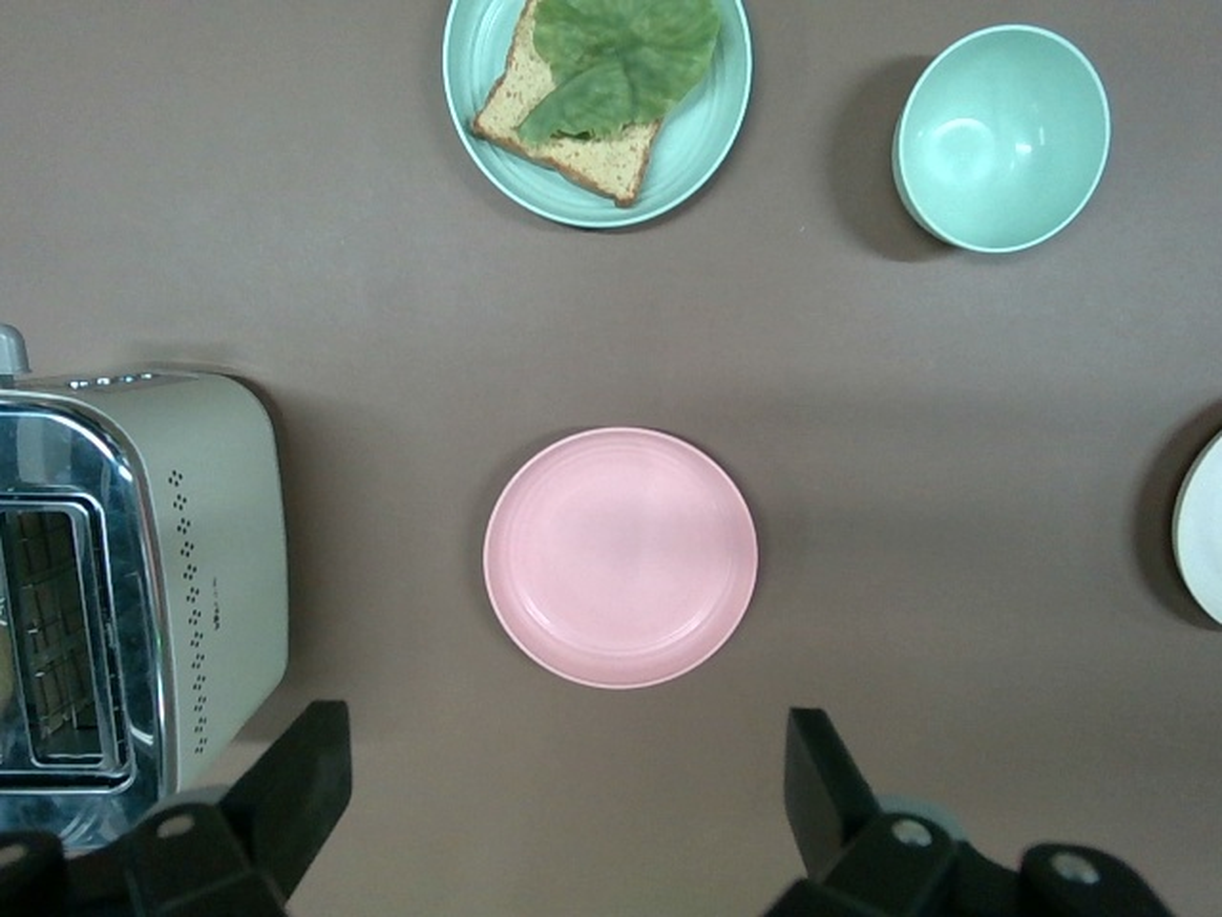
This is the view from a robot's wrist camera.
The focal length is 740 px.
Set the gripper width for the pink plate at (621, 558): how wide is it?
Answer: 20.0 centimeters
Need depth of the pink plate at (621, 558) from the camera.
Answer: 55.7 centimeters
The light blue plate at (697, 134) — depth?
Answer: 49.7 centimeters
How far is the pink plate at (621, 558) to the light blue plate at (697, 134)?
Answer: 30.3 centimeters
